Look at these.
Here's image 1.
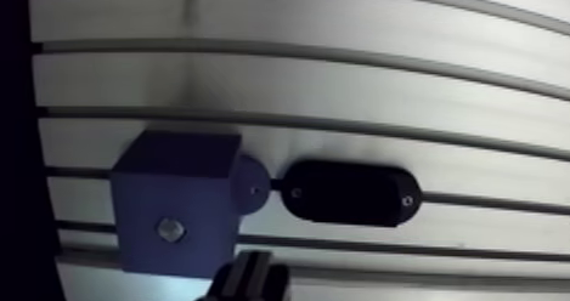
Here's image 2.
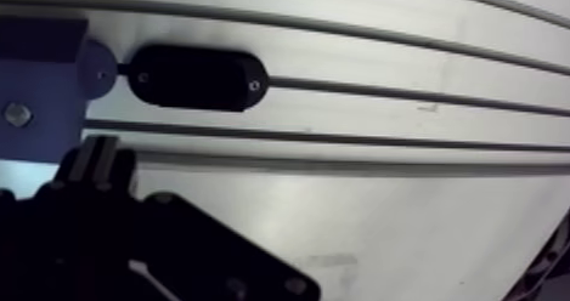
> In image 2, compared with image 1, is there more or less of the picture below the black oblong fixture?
more
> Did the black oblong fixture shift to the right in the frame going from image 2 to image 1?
yes
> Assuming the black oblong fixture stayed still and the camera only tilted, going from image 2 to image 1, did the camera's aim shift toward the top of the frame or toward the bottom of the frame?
toward the top of the frame
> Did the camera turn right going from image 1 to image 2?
yes
